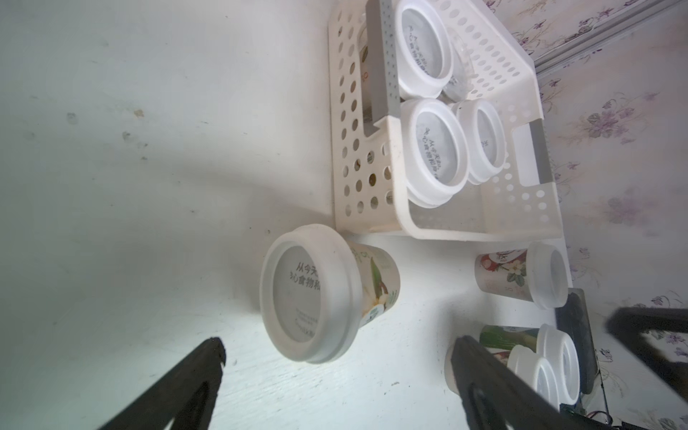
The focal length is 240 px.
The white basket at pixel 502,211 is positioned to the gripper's right.
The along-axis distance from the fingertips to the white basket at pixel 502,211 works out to 24 cm.
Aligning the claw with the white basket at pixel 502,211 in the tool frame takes 23 cm right and 6 cm down.
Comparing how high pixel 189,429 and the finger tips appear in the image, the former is lower.
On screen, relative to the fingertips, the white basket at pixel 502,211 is higher.
